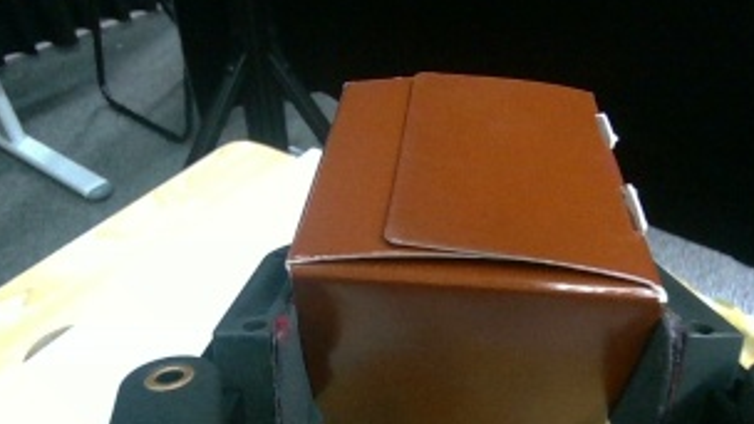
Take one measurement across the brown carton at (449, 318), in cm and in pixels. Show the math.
Physical span ≈ 5.3 cm
Endpoints: (301, 318), (658, 318)
Span in pixels = 658 − 301 = 357 px
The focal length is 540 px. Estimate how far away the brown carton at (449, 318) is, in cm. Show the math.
Distance = focal length × physical span ÷ span in pixels = 540 × 5.3 ÷ 357 = 8.0 cm
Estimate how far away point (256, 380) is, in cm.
7.5
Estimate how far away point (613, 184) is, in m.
0.09
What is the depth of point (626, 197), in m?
0.09
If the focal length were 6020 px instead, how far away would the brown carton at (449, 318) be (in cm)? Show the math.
Distance = focal length × physical span ÷ span in pixels = 6020 × 5.3 ÷ 357 = 89.4 cm
